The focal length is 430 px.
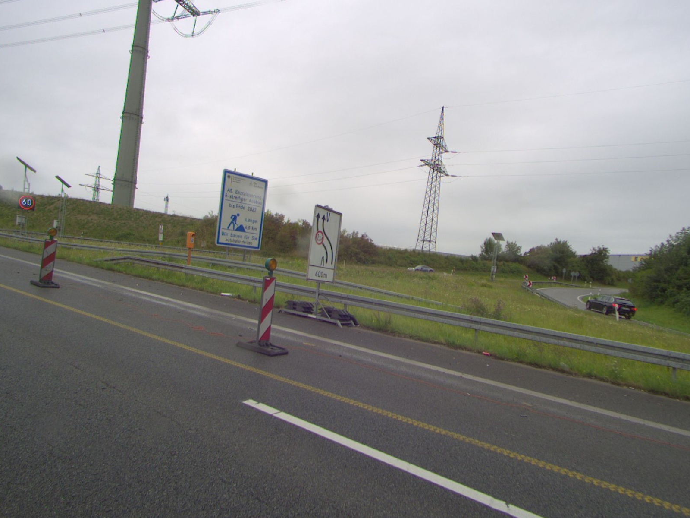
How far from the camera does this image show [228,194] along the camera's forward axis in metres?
24.4

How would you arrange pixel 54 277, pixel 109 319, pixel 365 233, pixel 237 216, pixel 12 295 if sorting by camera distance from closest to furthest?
1. pixel 109 319
2. pixel 12 295
3. pixel 54 277
4. pixel 237 216
5. pixel 365 233

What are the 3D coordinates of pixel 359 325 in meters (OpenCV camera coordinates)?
(0.40, 1.76, 11.58)

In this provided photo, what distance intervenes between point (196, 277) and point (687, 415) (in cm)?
1602

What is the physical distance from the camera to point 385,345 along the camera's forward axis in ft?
29.3

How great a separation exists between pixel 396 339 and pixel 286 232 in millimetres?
57008

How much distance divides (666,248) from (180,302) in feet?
176

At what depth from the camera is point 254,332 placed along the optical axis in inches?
337

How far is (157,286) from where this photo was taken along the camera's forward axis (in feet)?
49.2

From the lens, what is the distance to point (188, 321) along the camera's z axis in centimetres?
878

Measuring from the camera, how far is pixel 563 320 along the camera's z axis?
16346 millimetres

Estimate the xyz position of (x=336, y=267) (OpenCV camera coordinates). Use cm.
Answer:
(-26, 24, 1246)

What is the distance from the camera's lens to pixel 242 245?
2529 centimetres

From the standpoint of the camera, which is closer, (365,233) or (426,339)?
(426,339)

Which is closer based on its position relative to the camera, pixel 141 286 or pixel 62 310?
pixel 62 310

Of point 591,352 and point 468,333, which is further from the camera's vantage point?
point 468,333

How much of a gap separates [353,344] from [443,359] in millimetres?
1815

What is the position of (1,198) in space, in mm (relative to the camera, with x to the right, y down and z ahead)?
(-54737, -9219, 68916)

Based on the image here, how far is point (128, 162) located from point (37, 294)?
78990 millimetres

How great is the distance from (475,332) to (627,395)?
367 cm

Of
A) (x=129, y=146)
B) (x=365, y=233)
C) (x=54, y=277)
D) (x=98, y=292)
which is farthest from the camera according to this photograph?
(x=129, y=146)

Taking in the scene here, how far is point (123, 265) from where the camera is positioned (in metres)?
19.7

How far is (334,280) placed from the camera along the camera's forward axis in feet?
40.7
